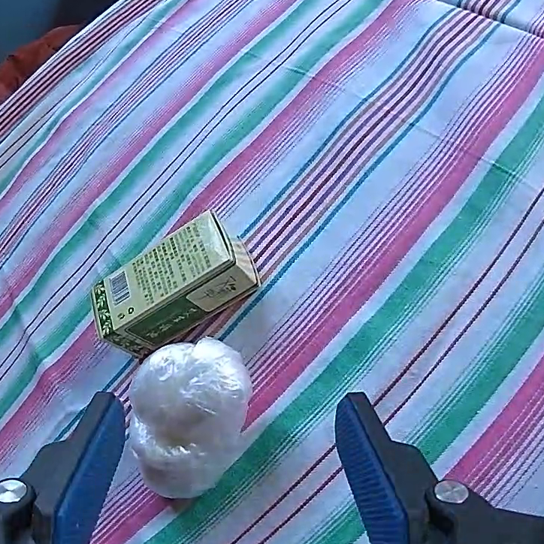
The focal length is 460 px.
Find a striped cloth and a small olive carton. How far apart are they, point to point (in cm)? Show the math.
Striped cloth: pixel (491, 116), depth ≈ 18.2 cm
Small olive carton: pixel (199, 269), depth ≈ 18.8 cm
Gap in the image plane ≈ 15.3 cm
Depth gap = 18.8 - 18.2 = 0.6 cm
Straight-line distance = √(gap in the image plane² + depth gap²) = √(15.3² + 0.6²) = 15.3 cm
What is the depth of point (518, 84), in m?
0.182
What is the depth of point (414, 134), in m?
0.201
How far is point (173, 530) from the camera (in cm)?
17.5
